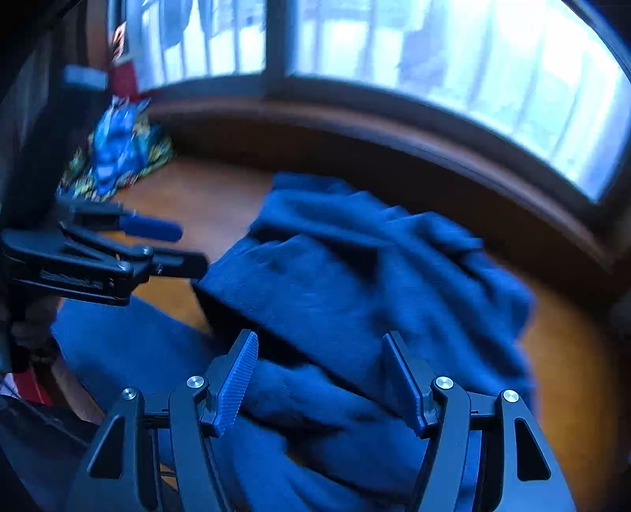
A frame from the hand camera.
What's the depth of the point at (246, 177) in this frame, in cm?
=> 32.8 cm
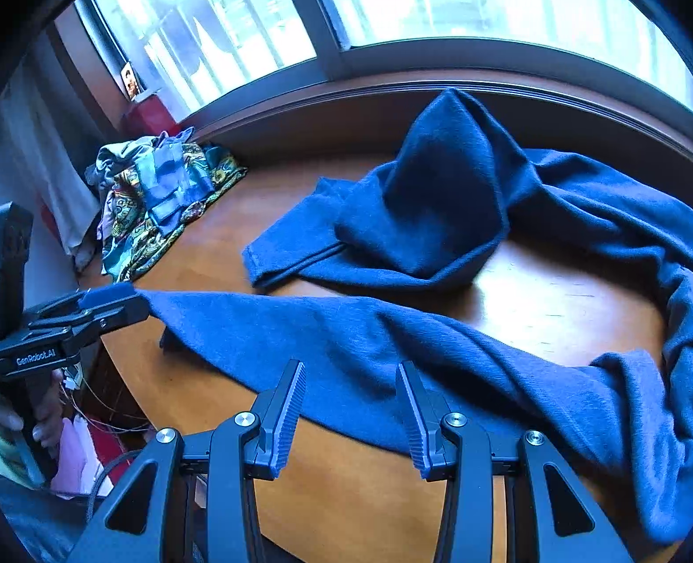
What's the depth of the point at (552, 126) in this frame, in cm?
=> 19.1 cm
